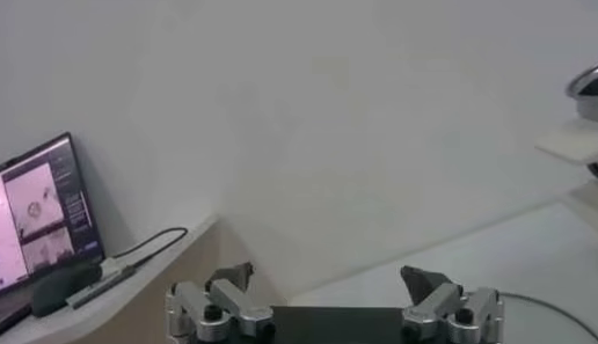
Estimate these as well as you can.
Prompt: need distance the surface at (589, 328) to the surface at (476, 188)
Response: 0.289 m

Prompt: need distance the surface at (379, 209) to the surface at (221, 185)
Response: 0.286 m

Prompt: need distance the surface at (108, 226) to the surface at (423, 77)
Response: 0.648 m

